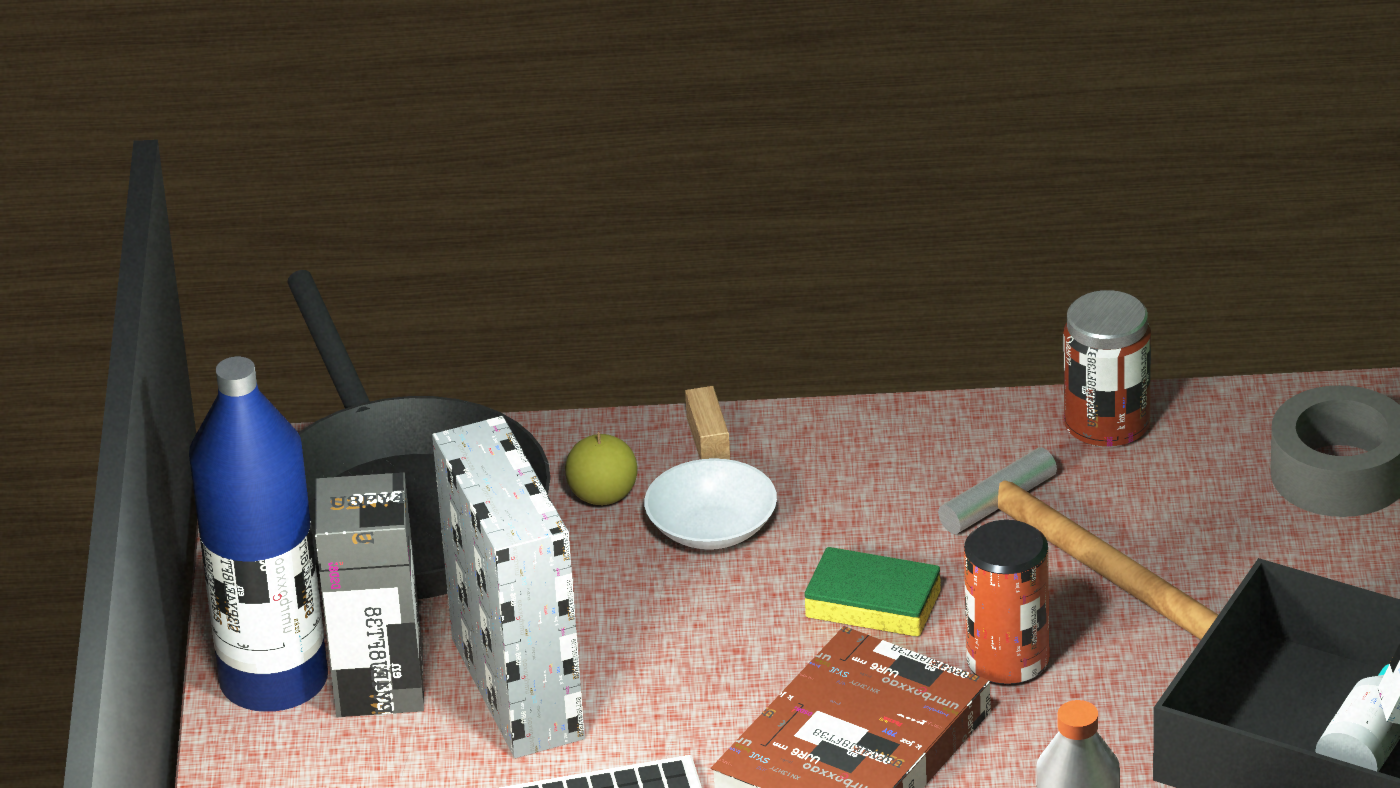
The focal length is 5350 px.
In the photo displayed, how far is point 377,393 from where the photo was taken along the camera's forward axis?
587.6 centimetres

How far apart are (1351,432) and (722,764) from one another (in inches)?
26.30

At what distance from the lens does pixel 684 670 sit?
4.289 m

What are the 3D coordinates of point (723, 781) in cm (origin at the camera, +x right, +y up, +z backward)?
(1.8, -30.0, -414.8)

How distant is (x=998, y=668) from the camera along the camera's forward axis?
424.3 centimetres

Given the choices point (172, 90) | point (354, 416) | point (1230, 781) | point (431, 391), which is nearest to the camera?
point (1230, 781)

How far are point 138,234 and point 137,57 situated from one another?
7.078 ft

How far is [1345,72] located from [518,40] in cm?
98.5

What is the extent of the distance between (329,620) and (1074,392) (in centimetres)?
68.3

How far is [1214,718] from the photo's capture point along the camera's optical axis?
4.209 m

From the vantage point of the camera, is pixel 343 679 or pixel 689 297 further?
pixel 689 297

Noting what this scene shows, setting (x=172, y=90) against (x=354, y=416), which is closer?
(x=354, y=416)

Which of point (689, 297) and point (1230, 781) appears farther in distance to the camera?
point (689, 297)

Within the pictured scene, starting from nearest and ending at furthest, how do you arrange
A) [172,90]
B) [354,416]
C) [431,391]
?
[354,416] → [431,391] → [172,90]

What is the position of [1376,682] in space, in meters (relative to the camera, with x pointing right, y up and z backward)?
(0.525, -0.224, -4.156)

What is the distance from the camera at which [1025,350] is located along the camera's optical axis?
5.883 metres

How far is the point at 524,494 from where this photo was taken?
4.137m

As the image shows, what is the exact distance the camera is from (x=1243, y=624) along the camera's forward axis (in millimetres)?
4245

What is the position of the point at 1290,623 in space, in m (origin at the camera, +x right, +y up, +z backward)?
(0.471, -0.183, -4.267)

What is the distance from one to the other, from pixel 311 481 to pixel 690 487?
319 mm

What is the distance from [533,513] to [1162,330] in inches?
74.81

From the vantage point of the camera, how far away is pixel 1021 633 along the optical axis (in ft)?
13.849

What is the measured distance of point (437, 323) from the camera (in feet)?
19.597
